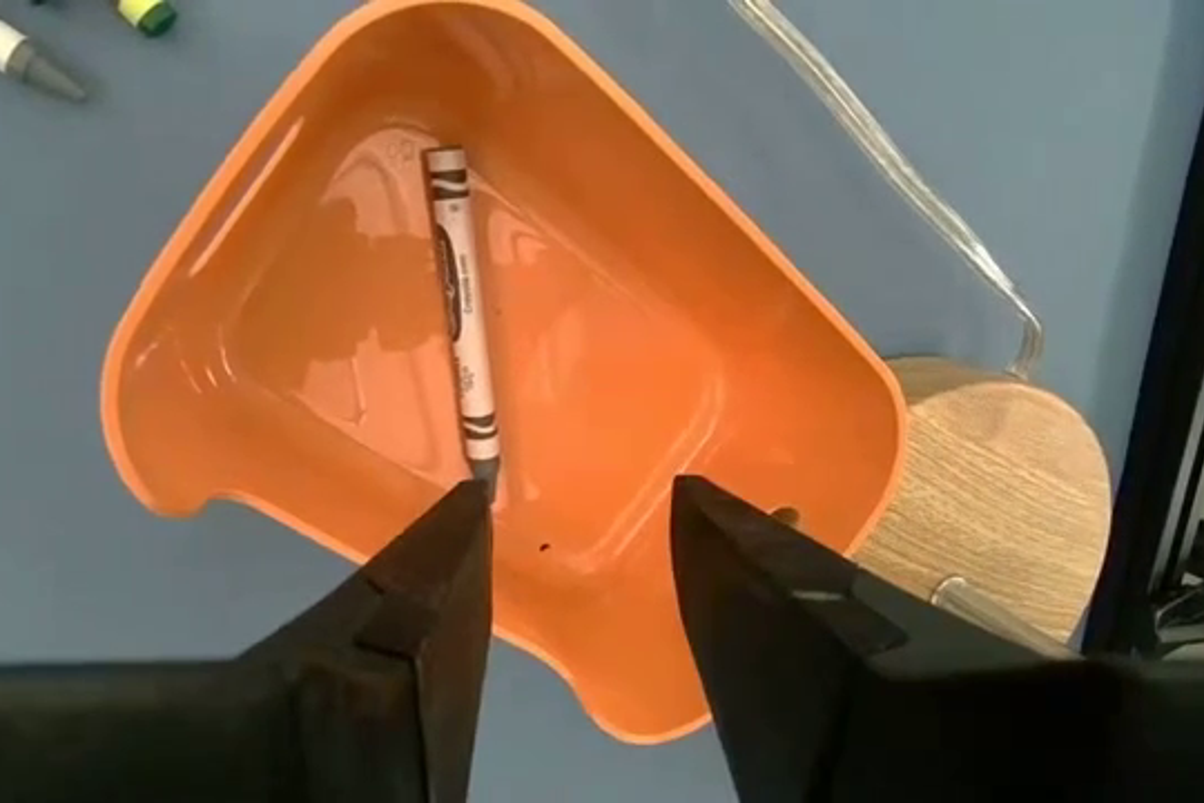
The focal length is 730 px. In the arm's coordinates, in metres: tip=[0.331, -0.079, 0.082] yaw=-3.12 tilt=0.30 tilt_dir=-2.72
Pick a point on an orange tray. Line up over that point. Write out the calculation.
Orange tray: at (279, 482)
Going straight down, the gripper lands at: (466, 400)
Gap right in the picture ≈ -0.045 m
Gap up in the picture ≈ -0.010 m
Picture right, in the arm's axes = (cos(yaw), sin(yaw)) = (cos(-3.12), sin(-3.12)) = (-1.000, -0.022)
Picture up, in the arm's axes = (-sin(yaw), cos(yaw)) = (0.022, -1.000)
Move = gap right × picture right + gap up × picture up = -0.045 × (-1.000, -0.022) + (-0.010) × (0.022, -1.000) = (0.045, 0.011) m
Target = tip + move = (0.331, -0.079) + (0.045, 0.011) = (0.376, -0.068) m
Length of the move = √(0.045² + 0.011²) = 0.046 m
Lined up already (within 0.02 m)? 0.046 ≥ 0.02, so no
